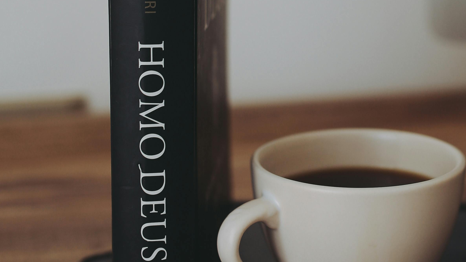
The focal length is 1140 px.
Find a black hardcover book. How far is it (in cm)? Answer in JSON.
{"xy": [168, 49], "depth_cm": 47.3}
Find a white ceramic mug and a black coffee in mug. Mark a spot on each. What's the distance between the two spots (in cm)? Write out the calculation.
White ceramic mug: at (347, 219), depth ≈ 48.2 cm
Black coffee in mug: at (359, 178), depth ≈ 54.7 cm
Difference in the image plane ≈ 0.8 cm
Depth difference = 54.7 - 48.2 = 6.5 cm
Total distance = √(difference in the image plane² + depth difference²) = √(0.8² + 6.5²) = 6.5 cm
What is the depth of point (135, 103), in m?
0.474
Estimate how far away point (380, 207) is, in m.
0.482
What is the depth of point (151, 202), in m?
0.479
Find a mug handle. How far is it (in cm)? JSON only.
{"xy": [233, 258], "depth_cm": 48.3}
